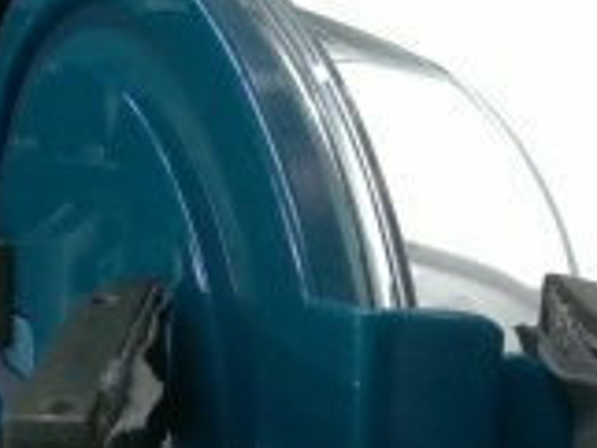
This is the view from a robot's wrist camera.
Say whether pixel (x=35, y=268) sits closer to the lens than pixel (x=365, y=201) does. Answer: no
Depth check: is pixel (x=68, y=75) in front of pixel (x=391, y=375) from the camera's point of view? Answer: no
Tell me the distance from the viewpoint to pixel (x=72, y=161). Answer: It's 5.4 inches away.
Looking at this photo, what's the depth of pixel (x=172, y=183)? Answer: Pixel (x=172, y=183) sits about 3.8 inches away.
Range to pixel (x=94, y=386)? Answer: About 2.7 inches from the camera.
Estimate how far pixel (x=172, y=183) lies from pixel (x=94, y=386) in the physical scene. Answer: Close to 1.3 inches.
